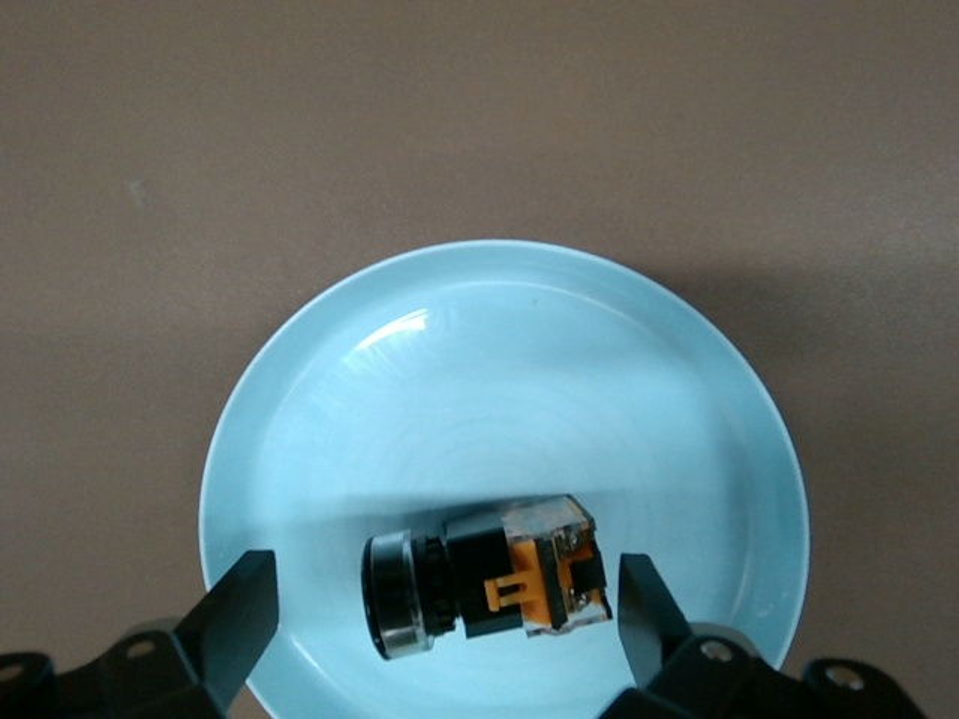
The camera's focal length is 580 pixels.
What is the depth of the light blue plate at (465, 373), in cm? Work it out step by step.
Actual size ≈ 17.7 cm
Edges: (204, 480), (800, 480)
Size in the image = 800 - 204 = 596 px
Distance from the camera = focal length · actual size / size in the image = 580 · 17.7 / 596 = 17.2 cm
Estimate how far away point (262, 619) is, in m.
0.14
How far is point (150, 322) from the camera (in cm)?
19.4
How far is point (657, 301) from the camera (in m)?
0.17
